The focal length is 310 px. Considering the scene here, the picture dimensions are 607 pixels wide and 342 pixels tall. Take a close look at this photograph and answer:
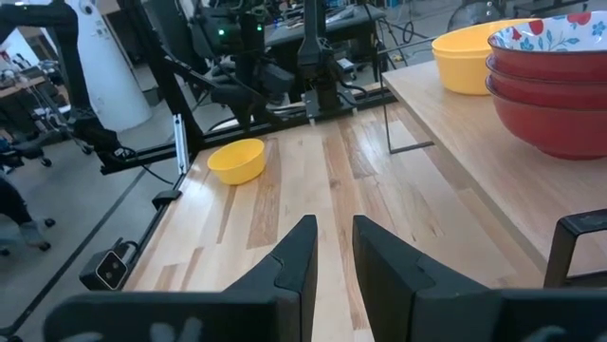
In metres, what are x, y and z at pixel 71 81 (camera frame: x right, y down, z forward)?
(-0.527, -0.208, 0.688)

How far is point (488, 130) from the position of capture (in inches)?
10.99

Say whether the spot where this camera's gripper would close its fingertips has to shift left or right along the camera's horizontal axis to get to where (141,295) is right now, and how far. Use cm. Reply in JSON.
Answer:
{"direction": "left", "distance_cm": 3.0}

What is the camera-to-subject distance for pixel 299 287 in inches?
2.36

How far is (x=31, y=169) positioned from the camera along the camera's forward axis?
3.741 metres

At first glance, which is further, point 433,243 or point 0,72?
point 0,72

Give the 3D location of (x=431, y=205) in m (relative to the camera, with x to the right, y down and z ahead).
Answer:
(0.176, 0.045, 0.429)

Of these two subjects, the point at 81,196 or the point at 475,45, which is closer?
the point at 475,45

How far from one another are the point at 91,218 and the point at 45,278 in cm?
59.6

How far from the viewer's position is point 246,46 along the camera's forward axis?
0.535 meters

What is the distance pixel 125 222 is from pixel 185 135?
1836 mm

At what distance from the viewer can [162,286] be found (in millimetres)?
426

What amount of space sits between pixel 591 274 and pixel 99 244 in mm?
2497

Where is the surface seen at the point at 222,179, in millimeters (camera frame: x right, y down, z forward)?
(-163, 11, 608)

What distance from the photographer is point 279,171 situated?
2.006ft

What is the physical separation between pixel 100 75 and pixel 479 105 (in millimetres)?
4121

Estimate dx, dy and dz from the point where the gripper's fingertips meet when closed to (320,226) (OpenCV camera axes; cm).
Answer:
(1.2, 5.9, 34.1)

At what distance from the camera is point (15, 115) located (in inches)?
124.36

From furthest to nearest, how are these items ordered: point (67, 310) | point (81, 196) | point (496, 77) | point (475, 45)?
point (81, 196) → point (475, 45) → point (496, 77) → point (67, 310)

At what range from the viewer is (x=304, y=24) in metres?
0.668

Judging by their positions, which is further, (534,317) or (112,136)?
(112,136)

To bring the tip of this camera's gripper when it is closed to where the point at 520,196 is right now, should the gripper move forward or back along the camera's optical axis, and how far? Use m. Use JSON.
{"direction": "forward", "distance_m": 0.096}

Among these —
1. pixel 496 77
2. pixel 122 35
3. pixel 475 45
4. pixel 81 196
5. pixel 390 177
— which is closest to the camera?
pixel 496 77

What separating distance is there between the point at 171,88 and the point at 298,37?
58.3 centimetres

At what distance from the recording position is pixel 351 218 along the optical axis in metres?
0.447

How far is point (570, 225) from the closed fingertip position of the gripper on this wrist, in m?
0.115

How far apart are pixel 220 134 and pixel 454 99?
0.629 meters
